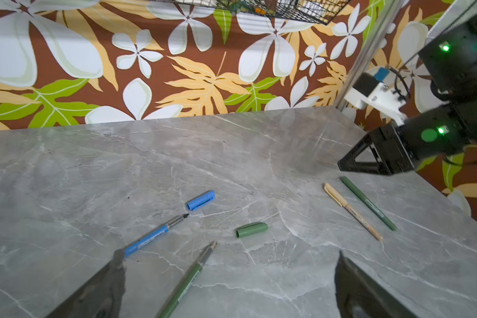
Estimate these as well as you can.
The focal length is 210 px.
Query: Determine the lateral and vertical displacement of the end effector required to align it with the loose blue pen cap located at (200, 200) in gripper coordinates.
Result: left by 5.2 centimeters / down by 16.3 centimeters
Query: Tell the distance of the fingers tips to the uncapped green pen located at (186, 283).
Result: 23.8 centimeters
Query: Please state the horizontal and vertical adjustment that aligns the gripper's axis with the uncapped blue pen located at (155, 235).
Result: left by 11.4 centimeters / down by 17.1 centimeters
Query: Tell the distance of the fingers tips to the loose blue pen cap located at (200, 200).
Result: 30.1 centimeters
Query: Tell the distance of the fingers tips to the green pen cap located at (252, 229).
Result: 28.5 centimeters
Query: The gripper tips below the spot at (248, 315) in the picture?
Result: no
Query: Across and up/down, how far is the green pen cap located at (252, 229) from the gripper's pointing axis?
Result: right by 4.0 centimeters / down by 19.2 centimeters
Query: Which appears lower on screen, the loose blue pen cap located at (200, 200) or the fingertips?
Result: the fingertips
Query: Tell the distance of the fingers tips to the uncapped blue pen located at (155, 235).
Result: 27.1 centimeters
